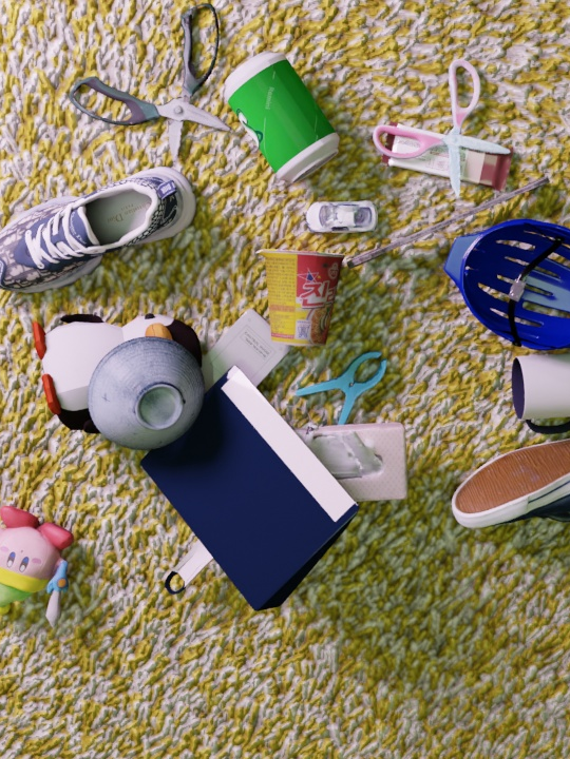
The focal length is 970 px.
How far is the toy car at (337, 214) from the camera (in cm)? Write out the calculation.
Edges: (305, 217), (377, 216)
Actual size parallel to the image plane ~ 8.8 cm
Size in pixels = sqrt((377 - 305)**2 + (217 - 216)**2) = 72 px
Depth = focal length * actual size / size in pixels = 970 * 8.8 / 72 = 118.6 cm
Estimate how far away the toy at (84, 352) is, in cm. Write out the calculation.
Edges: (34, 353), (202, 353)
Actual size parallel to the image plane ~ 20.3 cm
Size in pixels = 202 - 34 = 168 px
Depth = focal length * actual size / size in pixels = 970 * 20.3 / 168 = 117.2 cm
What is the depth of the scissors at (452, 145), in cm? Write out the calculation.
Edges: (372, 131), (505, 187)
Actual size parallel to the image plane ~ 17.6 cm
Size in pixels = sqrt((505 - 372)**2 + (187 - 131)**2) = 144 px
Depth = focal length * actual size / size in pixels = 970 * 17.6 / 144 = 118.6 cm
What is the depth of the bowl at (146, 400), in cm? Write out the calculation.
Edges: (87, 392), (204, 392)
Actual size parallel to the image plane ~ 13.2 cm
Size in pixels = 204 - 87 = 117 px
Depth = focal length * actual size / size in pixels = 970 * 13.2 / 117 = 109.4 cm
